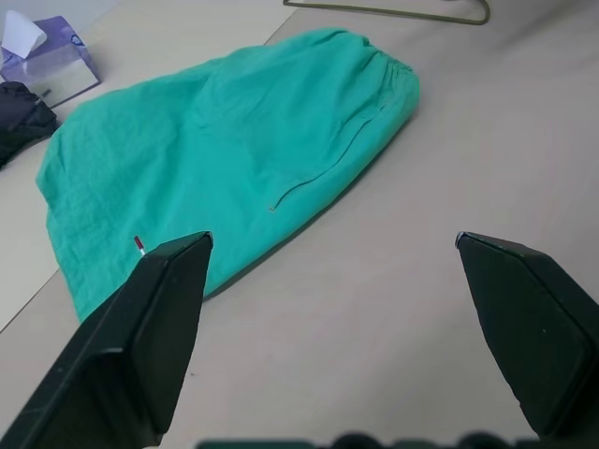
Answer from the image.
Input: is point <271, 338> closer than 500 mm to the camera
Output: Yes.
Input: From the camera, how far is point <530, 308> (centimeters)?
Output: 7.2 cm or so.
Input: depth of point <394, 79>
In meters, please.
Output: Looks like 0.303 m.
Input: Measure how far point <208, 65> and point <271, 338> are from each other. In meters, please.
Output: Just about 0.269 m.
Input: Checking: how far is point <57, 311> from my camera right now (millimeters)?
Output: Point <57, 311> sits about 272 mm away.
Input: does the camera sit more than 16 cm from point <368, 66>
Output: Yes.
